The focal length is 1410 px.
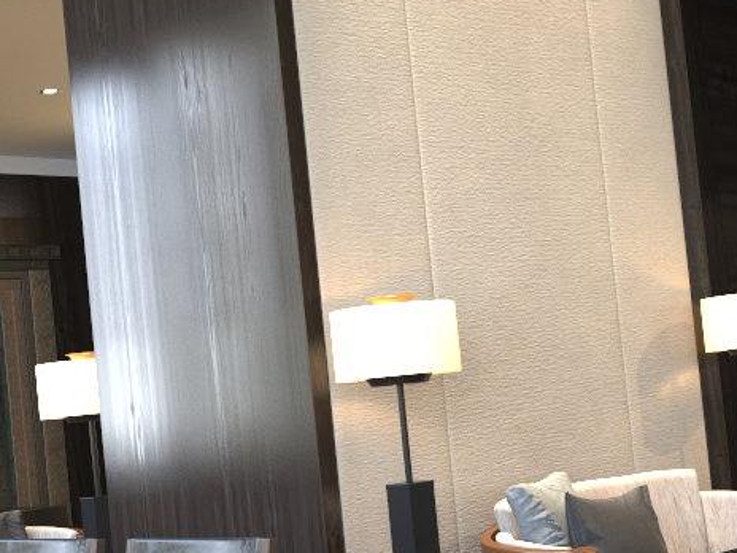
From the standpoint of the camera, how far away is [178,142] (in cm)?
484

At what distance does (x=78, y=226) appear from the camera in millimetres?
17492

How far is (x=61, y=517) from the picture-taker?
11.0 meters

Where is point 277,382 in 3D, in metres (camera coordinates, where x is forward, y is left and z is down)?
(4.45, 0.28, 0.33)

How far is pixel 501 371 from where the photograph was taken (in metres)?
4.89

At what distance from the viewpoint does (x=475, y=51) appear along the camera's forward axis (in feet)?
16.5

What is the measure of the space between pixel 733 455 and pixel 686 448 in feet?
18.3

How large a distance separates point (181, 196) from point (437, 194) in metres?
0.86

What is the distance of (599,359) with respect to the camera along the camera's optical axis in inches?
206

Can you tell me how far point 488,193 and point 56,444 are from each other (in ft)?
41.8

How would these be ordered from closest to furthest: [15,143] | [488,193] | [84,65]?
[488,193], [84,65], [15,143]

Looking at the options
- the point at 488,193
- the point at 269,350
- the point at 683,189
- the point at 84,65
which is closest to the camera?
the point at 269,350

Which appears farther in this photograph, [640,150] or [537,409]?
[640,150]

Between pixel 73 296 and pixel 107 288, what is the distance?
40.6 ft

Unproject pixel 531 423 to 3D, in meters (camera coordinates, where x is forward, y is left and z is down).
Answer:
(4.96, -0.58, 0.52)

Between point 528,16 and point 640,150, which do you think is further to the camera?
point 640,150

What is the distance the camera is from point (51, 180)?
1734 cm

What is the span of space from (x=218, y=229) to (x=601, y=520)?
1559 millimetres

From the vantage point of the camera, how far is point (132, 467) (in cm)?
511

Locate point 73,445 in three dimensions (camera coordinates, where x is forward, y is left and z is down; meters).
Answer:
(17.03, 3.47, 2.02)

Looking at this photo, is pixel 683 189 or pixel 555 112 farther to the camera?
pixel 683 189

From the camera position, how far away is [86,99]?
530 centimetres

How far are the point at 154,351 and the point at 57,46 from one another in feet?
26.6
